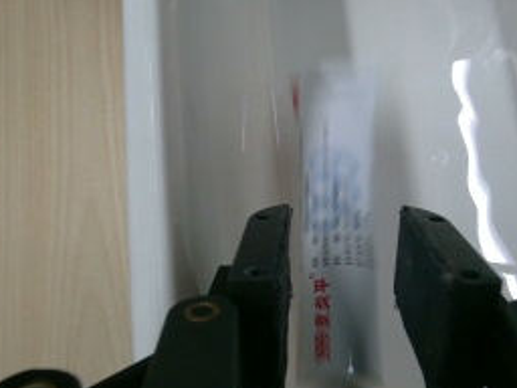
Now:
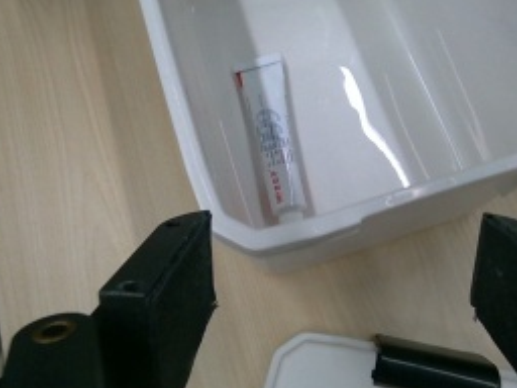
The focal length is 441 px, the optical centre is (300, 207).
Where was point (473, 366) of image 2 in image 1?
out of view
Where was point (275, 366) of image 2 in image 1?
out of view
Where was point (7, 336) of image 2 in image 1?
out of view
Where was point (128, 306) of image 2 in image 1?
on the gripper
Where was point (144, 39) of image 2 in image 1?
[197, 18]
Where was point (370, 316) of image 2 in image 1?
out of view
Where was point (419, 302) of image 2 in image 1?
out of view
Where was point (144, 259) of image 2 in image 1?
on the gripper
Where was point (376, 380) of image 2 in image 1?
out of view
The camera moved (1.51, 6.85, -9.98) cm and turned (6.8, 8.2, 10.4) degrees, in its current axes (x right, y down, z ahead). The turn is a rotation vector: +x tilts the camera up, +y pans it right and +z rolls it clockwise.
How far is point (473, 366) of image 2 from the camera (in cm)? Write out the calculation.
Match in image 1: out of view, so can't triangulate
Depth ≈ 24.1 cm
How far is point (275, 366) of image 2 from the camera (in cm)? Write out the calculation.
Match in image 1: out of view, so can't triangulate
Depth ≈ 24.4 cm
